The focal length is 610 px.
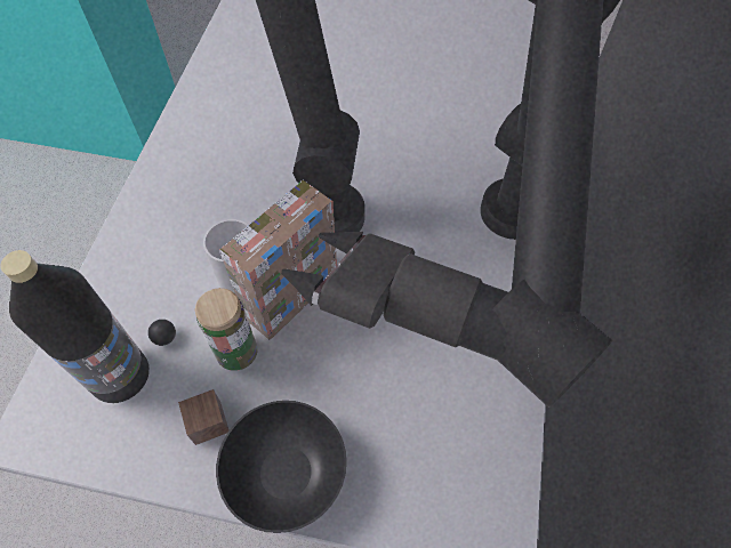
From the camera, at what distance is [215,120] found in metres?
1.159

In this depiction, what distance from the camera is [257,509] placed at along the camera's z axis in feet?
2.569

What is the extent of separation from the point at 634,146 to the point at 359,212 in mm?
491

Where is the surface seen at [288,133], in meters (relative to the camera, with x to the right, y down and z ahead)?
(-0.145, -0.264, 1.143)

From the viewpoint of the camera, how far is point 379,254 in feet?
2.036

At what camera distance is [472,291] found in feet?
1.844

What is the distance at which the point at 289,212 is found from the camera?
0.805m

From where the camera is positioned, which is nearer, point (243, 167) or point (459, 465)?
point (459, 465)

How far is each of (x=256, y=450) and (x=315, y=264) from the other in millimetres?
273

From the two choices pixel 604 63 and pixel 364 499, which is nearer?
pixel 364 499

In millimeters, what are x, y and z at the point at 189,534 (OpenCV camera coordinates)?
(-419, 620, 1449)

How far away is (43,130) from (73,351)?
5.131 ft

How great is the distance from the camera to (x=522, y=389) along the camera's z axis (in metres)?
0.887

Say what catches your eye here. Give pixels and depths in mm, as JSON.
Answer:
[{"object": "bowl", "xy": [281, 466], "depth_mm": 825}, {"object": "cube", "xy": [203, 417], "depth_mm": 814}, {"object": "ball", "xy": [161, 332], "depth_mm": 890}, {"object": "box", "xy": [278, 250], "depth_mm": 779}]

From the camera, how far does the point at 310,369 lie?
2.958 ft

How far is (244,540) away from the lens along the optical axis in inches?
56.80

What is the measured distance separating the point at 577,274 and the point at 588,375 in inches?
22.95
